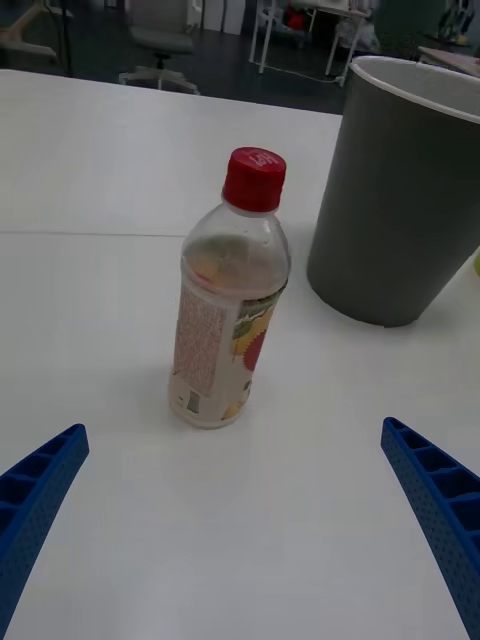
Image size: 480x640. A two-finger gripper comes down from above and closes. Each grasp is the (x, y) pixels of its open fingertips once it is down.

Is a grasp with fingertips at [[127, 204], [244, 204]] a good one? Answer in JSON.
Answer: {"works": false, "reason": "finger_hits_object"}

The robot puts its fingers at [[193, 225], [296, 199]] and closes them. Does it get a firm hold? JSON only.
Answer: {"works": true}

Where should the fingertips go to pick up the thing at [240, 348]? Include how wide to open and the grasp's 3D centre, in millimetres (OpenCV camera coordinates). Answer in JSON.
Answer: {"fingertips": [[207, 208], [288, 218]], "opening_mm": 46, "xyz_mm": [6, -60, 218]}

